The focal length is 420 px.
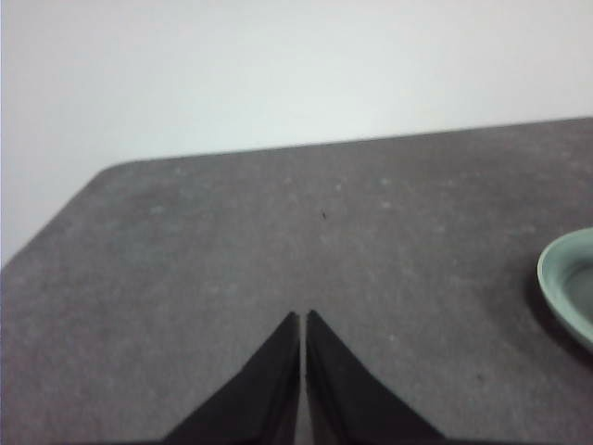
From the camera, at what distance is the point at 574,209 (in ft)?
1.50

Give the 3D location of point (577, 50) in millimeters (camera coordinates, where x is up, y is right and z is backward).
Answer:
(281, 447, -685)

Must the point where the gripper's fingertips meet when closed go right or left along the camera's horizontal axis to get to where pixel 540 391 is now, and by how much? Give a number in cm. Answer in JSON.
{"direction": "right", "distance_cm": 14.4}

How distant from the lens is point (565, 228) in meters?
0.42

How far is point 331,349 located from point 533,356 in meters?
0.24

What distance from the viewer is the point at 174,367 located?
298 mm

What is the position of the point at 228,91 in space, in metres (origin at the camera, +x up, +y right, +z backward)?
(0.210, -0.119, -0.671)

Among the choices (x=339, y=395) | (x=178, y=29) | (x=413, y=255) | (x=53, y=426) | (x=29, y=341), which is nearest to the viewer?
(x=339, y=395)

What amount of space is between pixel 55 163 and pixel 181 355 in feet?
1.79

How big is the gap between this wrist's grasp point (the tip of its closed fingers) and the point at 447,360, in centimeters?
19.9

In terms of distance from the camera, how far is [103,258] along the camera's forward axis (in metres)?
0.44

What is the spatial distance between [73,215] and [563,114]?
2.591 ft

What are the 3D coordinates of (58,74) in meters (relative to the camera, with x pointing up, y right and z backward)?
(0.226, -0.372, -0.643)

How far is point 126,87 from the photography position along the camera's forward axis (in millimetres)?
658

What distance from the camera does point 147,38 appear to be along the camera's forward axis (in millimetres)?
631

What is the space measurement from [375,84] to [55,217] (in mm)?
505

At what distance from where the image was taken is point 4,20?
0.60m

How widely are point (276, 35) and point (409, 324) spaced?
49.8 cm

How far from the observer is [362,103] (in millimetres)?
696

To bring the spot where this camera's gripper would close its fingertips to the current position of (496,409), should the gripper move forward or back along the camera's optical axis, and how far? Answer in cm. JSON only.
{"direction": "forward", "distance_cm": 12.7}

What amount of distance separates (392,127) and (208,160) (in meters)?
0.32

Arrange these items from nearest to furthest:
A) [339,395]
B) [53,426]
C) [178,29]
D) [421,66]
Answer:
[339,395] → [53,426] → [178,29] → [421,66]

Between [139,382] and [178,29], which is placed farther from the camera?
[178,29]

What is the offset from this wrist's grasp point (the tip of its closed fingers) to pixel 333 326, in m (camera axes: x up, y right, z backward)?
(-0.050, 0.022, -0.199)

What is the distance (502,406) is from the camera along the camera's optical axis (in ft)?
0.83

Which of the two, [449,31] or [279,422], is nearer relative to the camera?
[279,422]

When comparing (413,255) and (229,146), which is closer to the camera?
(413,255)
